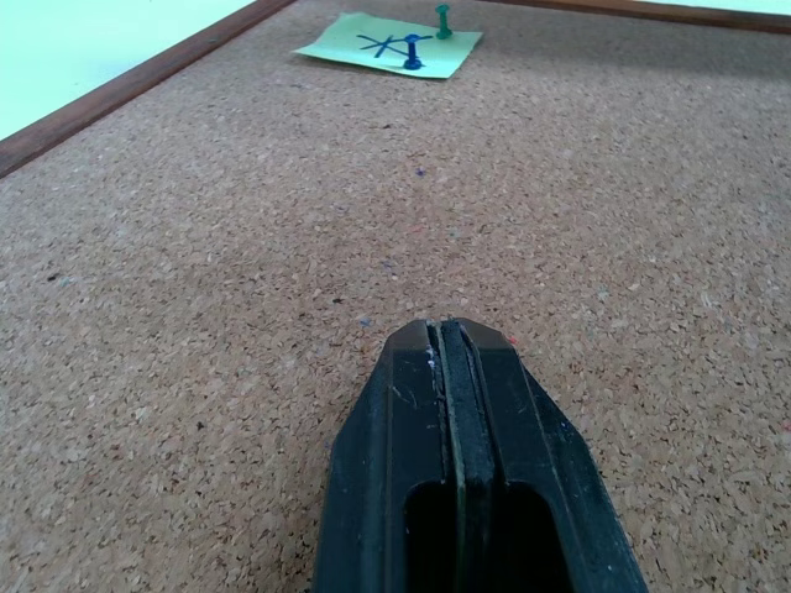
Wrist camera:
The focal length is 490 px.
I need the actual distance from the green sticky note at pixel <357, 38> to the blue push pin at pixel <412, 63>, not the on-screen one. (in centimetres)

4.1 cm

